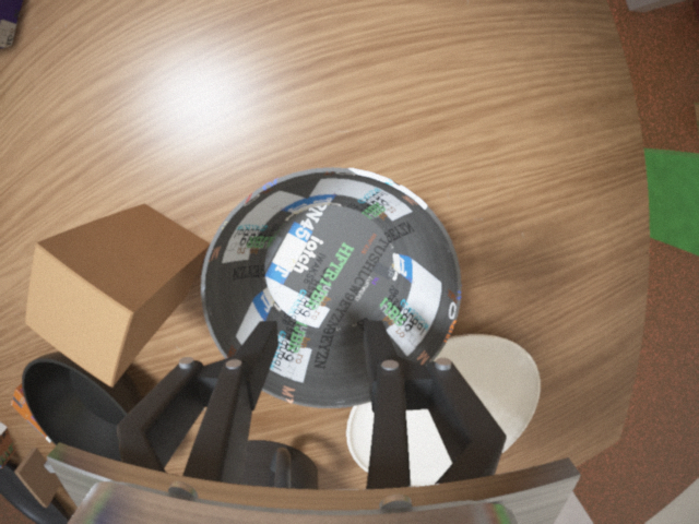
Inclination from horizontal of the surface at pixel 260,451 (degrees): 89°
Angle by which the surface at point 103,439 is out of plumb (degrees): 30°
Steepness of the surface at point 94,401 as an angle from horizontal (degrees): 0°
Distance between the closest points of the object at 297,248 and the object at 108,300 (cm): 1.3 cm
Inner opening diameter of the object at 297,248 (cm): 11.9 cm
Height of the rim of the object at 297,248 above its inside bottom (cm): 5.0 cm
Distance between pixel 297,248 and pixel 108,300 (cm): 11.3 cm
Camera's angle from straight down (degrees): 18°
